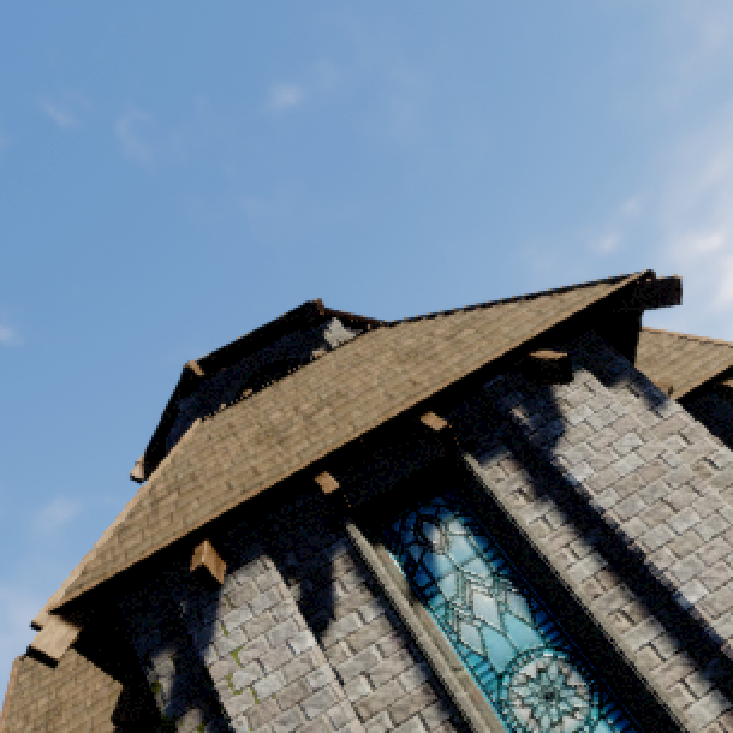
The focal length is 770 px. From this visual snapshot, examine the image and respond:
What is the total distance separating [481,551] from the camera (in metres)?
7.42

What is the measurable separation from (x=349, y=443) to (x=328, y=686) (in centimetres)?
236

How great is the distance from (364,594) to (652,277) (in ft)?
15.0

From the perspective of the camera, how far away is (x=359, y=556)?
7.42m

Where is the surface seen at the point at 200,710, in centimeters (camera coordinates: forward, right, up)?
(669, -150, -313)

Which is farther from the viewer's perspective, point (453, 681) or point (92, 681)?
point (92, 681)

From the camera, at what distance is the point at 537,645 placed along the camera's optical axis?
672cm

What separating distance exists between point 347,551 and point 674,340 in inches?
303

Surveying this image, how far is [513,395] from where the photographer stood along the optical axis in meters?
8.11

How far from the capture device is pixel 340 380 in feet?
32.4

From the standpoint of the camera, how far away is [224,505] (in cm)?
767

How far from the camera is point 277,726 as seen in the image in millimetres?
6283

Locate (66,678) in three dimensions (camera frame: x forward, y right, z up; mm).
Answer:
(11041, -4462, -4683)

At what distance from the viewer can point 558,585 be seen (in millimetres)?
6859

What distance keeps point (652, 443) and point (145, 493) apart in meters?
5.73

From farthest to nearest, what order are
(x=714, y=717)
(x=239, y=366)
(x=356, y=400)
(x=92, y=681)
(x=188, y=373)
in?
1. (x=239, y=366)
2. (x=188, y=373)
3. (x=92, y=681)
4. (x=356, y=400)
5. (x=714, y=717)

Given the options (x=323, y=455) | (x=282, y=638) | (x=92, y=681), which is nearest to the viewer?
(x=282, y=638)

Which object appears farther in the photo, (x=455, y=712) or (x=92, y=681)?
(x=92, y=681)

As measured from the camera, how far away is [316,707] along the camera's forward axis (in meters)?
6.33

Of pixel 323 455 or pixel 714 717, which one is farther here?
pixel 323 455

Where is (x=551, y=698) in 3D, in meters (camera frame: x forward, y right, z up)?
(6.40, 1.60, -2.90)

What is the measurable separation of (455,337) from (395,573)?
127 inches

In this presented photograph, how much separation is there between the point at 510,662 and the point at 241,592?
2.58 meters
